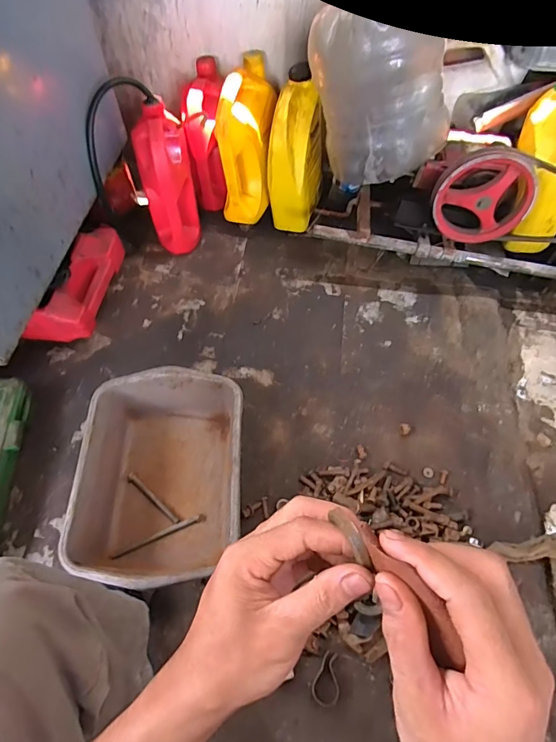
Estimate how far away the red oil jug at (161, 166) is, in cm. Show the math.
Edge pixels: (146, 101), (182, 255)
True size ≈ 37.5 cm
Size in the image = sqrt((182 - 146)^2 + (255 - 101)^2) = 158 px
Focal length ≈ 430 px
Depth = focal length * true size / size in the image = 430 * 37.5 / 158 = 102.1 cm
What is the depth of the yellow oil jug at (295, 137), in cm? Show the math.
Edge pixels: (298, 64), (291, 233)
True size ≈ 41.6 cm
Size in the image = sqrt((298 - 291)^2 + (233 - 64)^2) = 169 px
Depth = focal length * true size / size in the image = 430 * 41.6 / 169 = 105.8 cm
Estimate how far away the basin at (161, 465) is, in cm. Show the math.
Edge pixels: (153, 368), (152, 589)
True size ≈ 38.9 cm
Size in the image = sqrt((153 - 152)^2 + (589 - 368)^2) = 221 px
Depth = focal length * true size / size in the image = 430 * 38.9 / 221 = 75.7 cm
